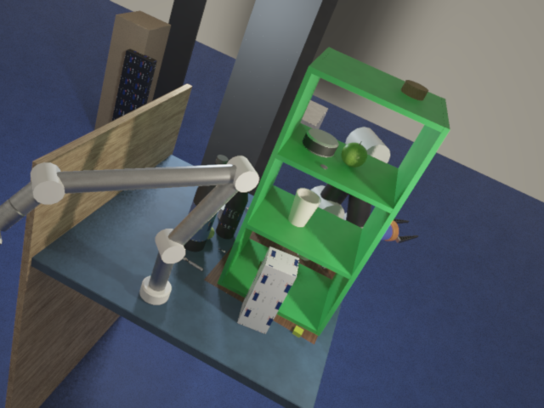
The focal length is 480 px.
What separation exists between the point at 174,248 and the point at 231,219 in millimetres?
384

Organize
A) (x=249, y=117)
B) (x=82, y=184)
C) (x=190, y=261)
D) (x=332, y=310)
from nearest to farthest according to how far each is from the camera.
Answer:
(x=82, y=184)
(x=332, y=310)
(x=190, y=261)
(x=249, y=117)

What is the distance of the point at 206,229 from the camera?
1346 mm

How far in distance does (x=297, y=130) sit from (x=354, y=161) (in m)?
0.185

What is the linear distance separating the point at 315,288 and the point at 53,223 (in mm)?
750

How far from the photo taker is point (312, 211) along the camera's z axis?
1.247 metres

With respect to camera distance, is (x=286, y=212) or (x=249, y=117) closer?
(x=286, y=212)

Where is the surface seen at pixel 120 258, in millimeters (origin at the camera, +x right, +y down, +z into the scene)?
(-400, 145, 1250)

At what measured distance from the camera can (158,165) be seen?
1.687 m

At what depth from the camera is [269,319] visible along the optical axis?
119.9cm

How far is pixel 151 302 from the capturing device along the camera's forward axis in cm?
115.7

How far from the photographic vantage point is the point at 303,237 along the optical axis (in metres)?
1.243

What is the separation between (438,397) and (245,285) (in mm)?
1676

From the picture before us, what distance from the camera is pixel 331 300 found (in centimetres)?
131.3

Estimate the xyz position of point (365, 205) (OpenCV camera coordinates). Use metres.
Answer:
(0.293, 0.004, 1.539)

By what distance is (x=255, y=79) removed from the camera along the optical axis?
236.0cm

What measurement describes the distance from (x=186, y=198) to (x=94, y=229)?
0.361m

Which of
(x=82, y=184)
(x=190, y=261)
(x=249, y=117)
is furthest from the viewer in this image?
(x=249, y=117)

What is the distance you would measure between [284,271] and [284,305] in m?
0.235

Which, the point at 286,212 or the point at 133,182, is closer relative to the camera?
the point at 133,182

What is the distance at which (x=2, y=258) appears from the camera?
7.120ft

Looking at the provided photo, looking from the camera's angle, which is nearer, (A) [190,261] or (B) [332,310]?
(B) [332,310]

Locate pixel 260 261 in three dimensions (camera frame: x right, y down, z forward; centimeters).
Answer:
(-3.5, 17.2, 144.1)
